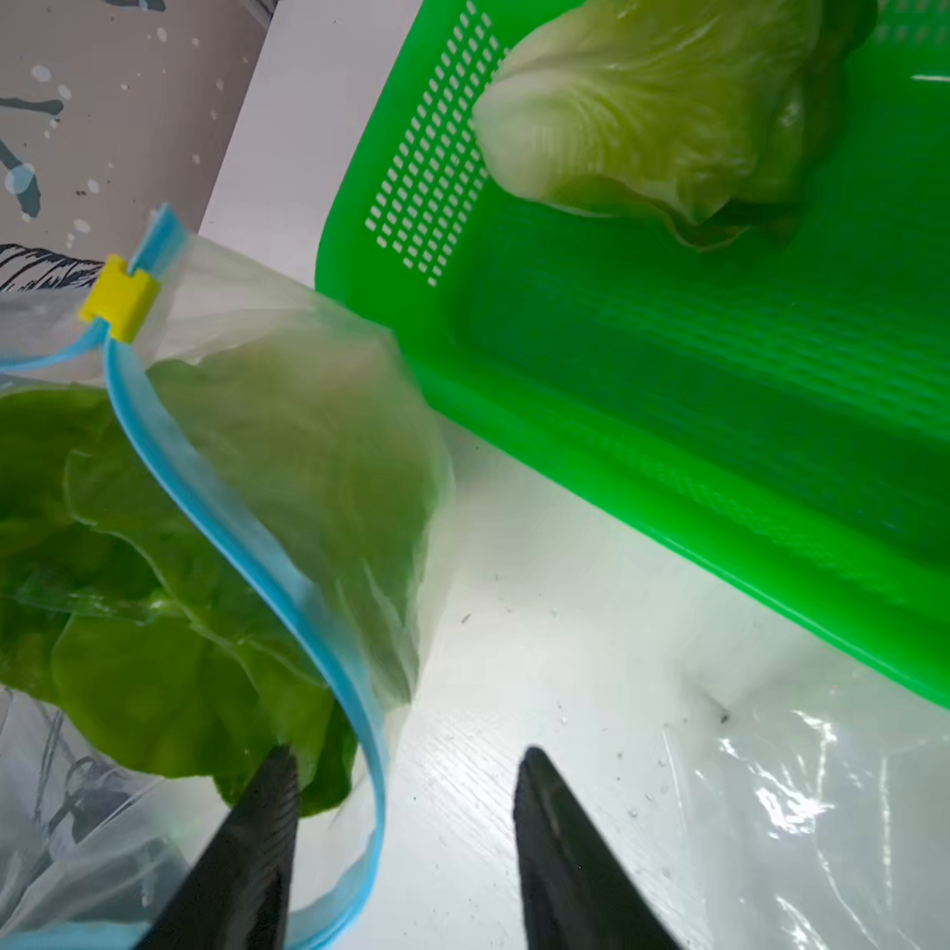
Determine the axial distance between the fingertips and the yellow slider near 120,298. [mm] Digits only. -> 45
Find the gripper displacement, left-right and up-down in the camera view, that aligns it with the yellow slider near 120,298. [mm] -> left by 56, up by 69
